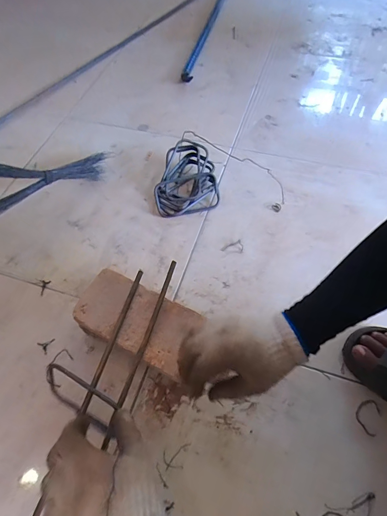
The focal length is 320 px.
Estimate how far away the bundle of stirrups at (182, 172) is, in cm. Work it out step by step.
Opposite edges: (183, 136), (183, 214)
Actual size ≈ 18.1 cm
Apparent size = 214 − 136 = 78 px
Depth = focal length × actual size / apparent size = 320 × 18.1 / 78 = 74.3 cm
